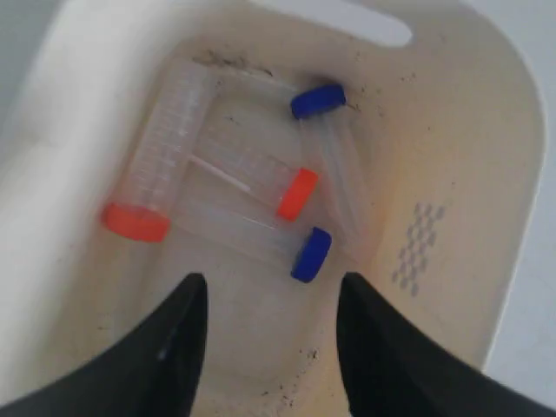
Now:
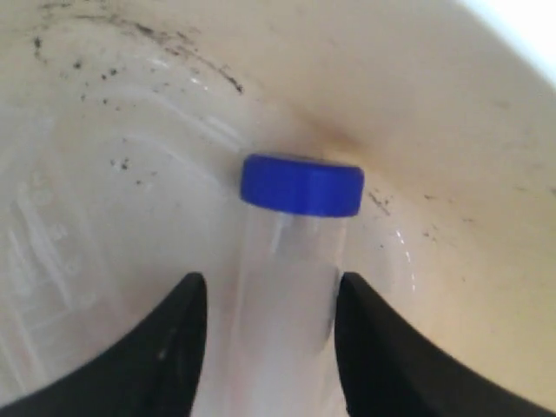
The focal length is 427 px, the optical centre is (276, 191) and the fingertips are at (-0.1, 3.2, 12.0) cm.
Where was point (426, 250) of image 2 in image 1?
[384, 123]
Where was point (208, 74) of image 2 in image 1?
[255, 72]
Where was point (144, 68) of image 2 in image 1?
[230, 77]
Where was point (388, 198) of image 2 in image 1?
[357, 103]
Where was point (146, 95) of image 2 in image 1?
[233, 88]
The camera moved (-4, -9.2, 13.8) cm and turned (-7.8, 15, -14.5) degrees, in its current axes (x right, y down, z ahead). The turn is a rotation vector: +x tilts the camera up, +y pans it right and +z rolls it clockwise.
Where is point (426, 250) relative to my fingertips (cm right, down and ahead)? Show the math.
Match in image 1: (384, 123)
Lens distortion: small
With the camera's turn undone = (384, 123) rotated by (7.8, -15, 14.5) degrees = (293, 81)
Disparity in y = 81 - 250 = -169 px
Pixels from centre = 81 - 191 = -110 px
Depth = (focal length · move down - pixels from centre · move ahead) / disparity = (427 · (-9.2) - (-110) · 13.8) / (-169) = (-3928.4 - (-1518)) / (-169) = -2410.4 / (-169) = 14.3 cm
Right of the camera = (x - centre x) · depth / focal length = (426 - 276) · 14.3 / 427 = 5.0 cm
Down from the camera = (y - centre y) · depth / focal length = (250 - 191) · 14.3 / 427 = 2.0 cm
Offset = (right, down, depth) - fingertips = (5.0, 2.0, 14.3) - (-0.1, 3.2, 12.0) = (5.1, -1.2, 2.3) cm
Would closing now pinch that exact spot? no
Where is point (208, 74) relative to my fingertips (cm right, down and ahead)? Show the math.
Match in image 1: (255, 72)
Lens distortion: small
With the camera's turn undone = (255, 72) rotated by (7.8, -15, 14.5) degrees = (178, -16)
Disparity in y = -16 - 74 = -90 px
Pixels from centre = -16 - 191 = -207 px
Depth = (focal length · move down - pixels from centre · move ahead) / disparity = (427 · (-9.2) - (-207) · 13.8) / (-90) = (-3928.4 - (-2856.6)) / (-90) = -1071.8 / (-90) = 11.9 cm
Right of the camera = (x - centre x) · depth / focal length = (208 - 276) · 11.9 / 427 = -1.9 cm
Down from the camera = (y - centre y) · depth / focal length = (74 - 191) · 11.9 / 427 = -3.3 cm
Offset = (right, down, depth) - fingertips = (-1.9, -3.3, 11.9) - (-0.1, 3.2, 12.0) = (-1.8, -6.5, -0.1) cm
Would closing now pinch that exact spot? no
